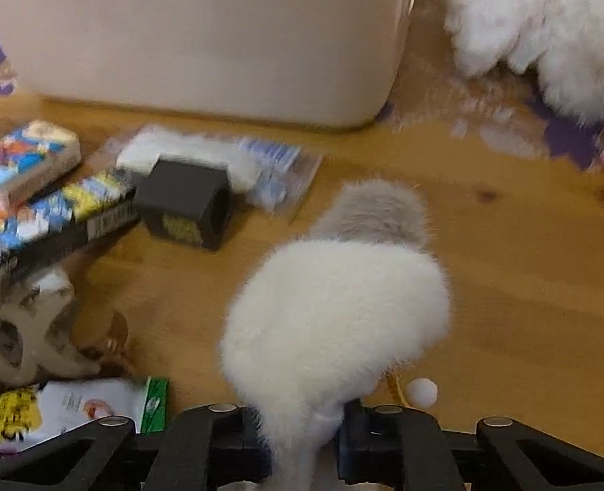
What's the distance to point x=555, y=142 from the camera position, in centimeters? 28.3 cm
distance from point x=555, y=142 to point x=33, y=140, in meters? 0.325 m
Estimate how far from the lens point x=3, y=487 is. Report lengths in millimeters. 58 mm
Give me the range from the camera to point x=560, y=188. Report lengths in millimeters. 264 mm
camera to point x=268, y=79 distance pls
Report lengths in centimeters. 25.7 cm
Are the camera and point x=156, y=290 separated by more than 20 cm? yep
